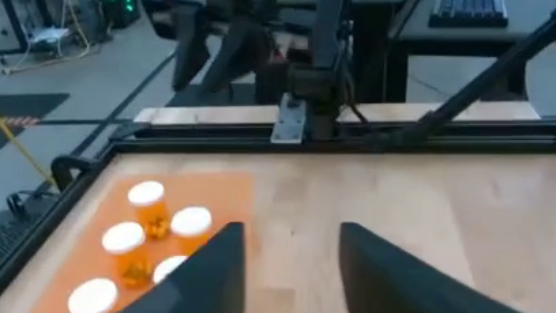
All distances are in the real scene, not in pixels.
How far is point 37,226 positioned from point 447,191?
0.559 meters

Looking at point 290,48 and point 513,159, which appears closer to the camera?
point 290,48

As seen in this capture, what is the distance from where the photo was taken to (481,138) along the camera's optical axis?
2.229 feet

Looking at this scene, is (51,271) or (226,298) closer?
(226,298)

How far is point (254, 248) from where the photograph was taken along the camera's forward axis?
1.769 ft

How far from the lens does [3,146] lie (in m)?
2.612

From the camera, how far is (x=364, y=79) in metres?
1.016

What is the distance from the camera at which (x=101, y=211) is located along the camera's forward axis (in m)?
0.615

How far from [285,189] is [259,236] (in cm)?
10.1

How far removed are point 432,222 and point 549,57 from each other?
2959mm

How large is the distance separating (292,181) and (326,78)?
6.26 inches

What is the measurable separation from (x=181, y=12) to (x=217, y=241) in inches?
13.96

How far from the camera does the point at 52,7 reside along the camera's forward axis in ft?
13.166

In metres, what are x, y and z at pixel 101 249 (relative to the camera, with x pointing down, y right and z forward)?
(0.118, -0.223, 0.541)

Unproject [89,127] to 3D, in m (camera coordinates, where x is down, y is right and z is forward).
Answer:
(-0.186, -1.207, 2.753)

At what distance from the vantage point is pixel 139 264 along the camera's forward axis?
0.483 m

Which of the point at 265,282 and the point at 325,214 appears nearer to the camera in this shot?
the point at 265,282

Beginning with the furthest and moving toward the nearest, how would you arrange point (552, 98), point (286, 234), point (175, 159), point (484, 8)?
point (552, 98)
point (484, 8)
point (175, 159)
point (286, 234)

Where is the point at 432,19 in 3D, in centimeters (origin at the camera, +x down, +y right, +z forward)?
(-29.6, 33.2, 97.8)

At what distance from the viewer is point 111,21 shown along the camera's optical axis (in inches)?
180.86

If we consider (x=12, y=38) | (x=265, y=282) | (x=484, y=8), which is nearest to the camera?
(x=265, y=282)

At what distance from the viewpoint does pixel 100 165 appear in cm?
70.6

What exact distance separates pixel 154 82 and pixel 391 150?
9.469ft
